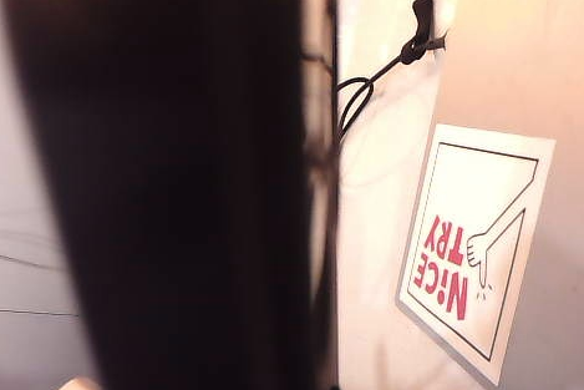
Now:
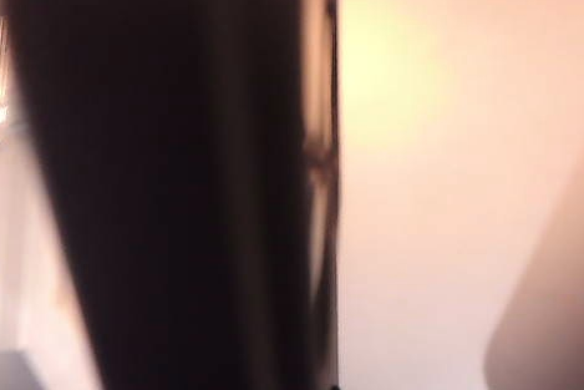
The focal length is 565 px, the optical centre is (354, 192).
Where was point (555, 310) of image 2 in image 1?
out of view
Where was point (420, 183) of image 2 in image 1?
out of view
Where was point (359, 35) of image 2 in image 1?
out of view
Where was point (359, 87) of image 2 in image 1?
out of view
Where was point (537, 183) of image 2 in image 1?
out of view
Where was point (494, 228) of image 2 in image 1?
out of view
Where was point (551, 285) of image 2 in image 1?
out of view
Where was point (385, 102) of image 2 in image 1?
out of view
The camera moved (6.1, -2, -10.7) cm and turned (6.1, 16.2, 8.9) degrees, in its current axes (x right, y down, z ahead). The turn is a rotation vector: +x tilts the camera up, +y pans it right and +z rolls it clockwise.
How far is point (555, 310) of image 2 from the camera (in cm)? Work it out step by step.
In image 1: out of view, so can't triangulate
Estimated depth ≈ 16.2 cm
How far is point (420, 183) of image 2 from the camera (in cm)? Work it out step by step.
In image 1: out of view, so can't triangulate
Estimated depth ≈ 21.3 cm
